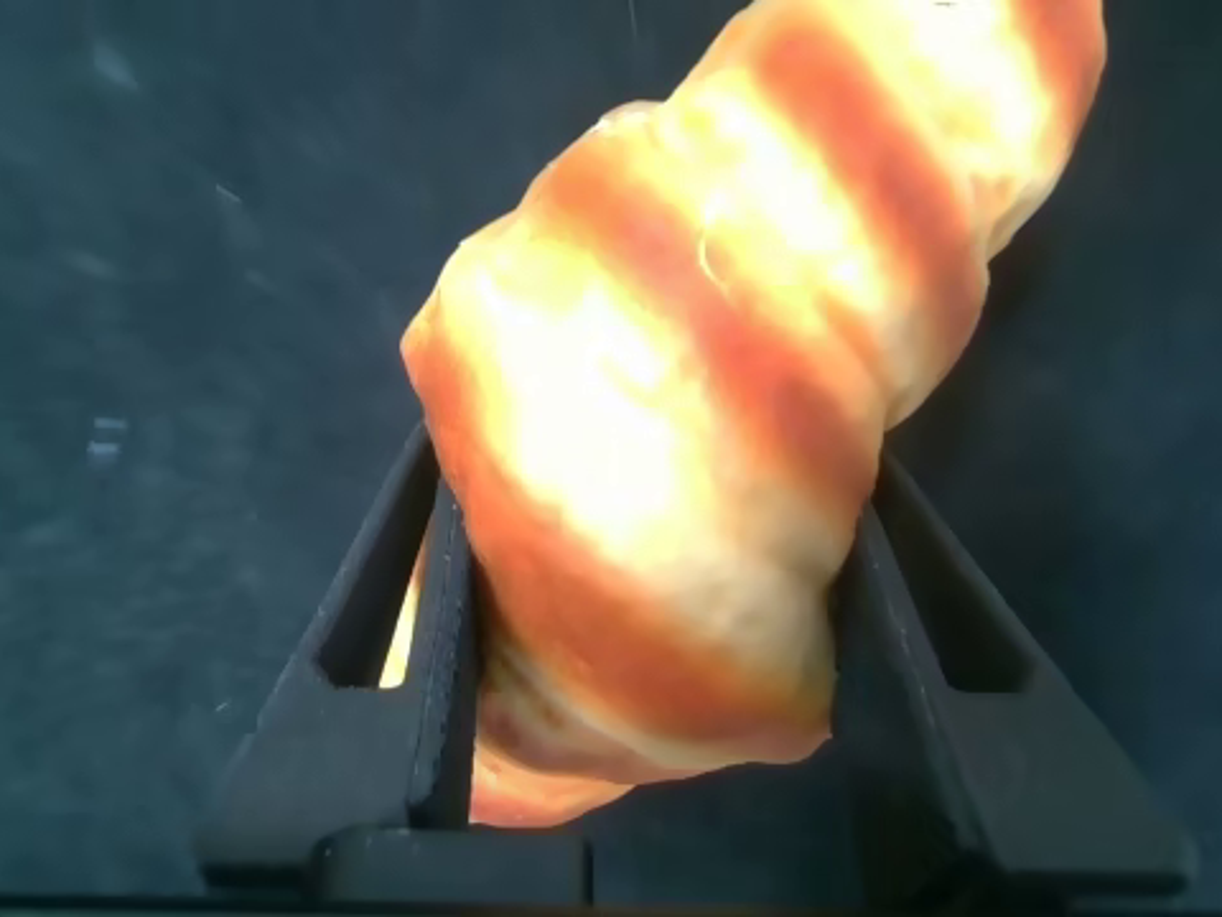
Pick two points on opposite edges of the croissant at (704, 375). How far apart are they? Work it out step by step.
Real size: about 5.4 cm
Edge pixels: (446, 268), (876, 447)
Apparent size = sqrt((876 - 446)^2 + (447 - 268)^2) = 466 px
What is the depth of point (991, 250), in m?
0.10
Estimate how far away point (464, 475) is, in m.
0.10
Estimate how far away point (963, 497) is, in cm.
17.3
